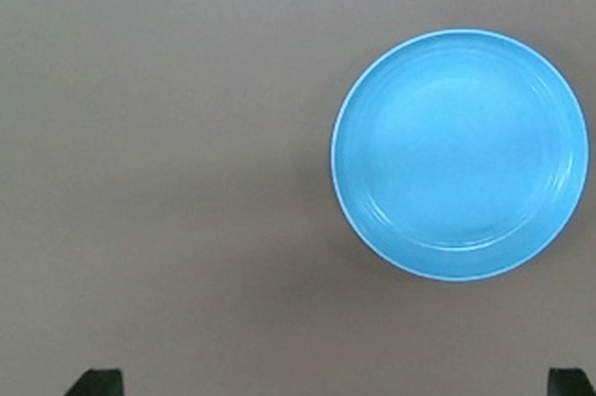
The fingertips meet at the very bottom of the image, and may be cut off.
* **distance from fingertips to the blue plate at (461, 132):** 41.0 centimeters
